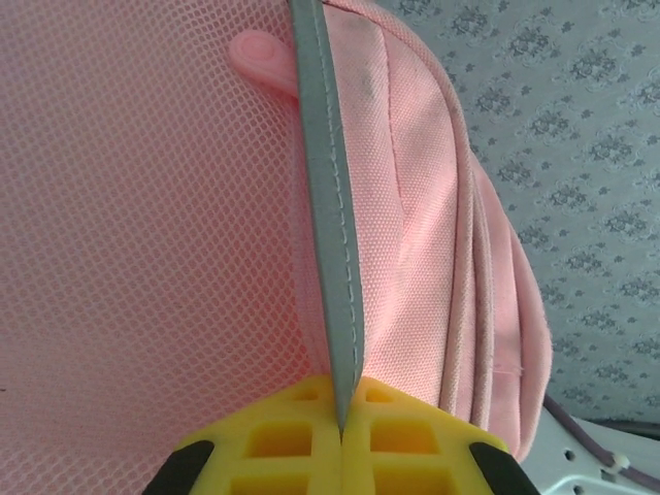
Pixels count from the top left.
What's the depth to the point at (555, 190), in cm? No need to be exact. Say it as you would aloud.
sixty-two centimetres
Between the point at (538, 173) and the point at (288, 415), which is at greater depth?
the point at (538, 173)
depth check: the point at (599, 88) vs the point at (536, 249), which is farther
the point at (536, 249)
Range to the point at (613, 203), in cm? No need to be exact. Say it as you would aloud.
fifty-eight centimetres
